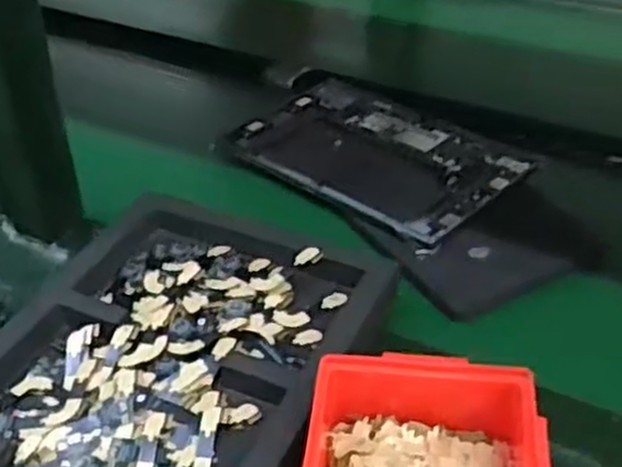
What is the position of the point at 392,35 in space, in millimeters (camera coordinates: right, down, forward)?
(118, -287, 1191)

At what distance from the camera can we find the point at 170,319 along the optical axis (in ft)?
1.854

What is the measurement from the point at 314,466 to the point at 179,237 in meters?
0.270

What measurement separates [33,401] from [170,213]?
0.180 metres

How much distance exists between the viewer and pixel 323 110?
80.8 cm

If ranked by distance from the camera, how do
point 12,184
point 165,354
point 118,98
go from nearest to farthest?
point 165,354, point 12,184, point 118,98

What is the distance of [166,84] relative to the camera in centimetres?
94.7

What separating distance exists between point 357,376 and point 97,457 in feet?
0.528

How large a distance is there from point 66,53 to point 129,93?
81 millimetres

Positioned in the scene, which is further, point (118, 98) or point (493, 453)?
point (118, 98)

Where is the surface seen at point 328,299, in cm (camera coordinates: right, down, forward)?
(1.2, 4.6, 58.2)

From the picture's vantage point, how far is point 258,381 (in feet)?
1.752

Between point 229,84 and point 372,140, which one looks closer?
point 372,140

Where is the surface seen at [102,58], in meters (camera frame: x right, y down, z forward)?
(-0.236, -0.198, 0.932)

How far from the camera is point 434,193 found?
2.291 ft

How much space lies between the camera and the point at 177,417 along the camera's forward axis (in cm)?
51.1

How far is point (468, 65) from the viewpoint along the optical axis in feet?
3.772

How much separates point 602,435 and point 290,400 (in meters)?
0.192

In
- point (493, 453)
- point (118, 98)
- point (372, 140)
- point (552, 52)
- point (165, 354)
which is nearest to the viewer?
point (493, 453)

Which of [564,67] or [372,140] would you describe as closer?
[372,140]

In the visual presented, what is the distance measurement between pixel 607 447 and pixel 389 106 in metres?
0.418

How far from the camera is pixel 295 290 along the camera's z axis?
0.591m

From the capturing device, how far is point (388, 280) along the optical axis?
57.1 centimetres
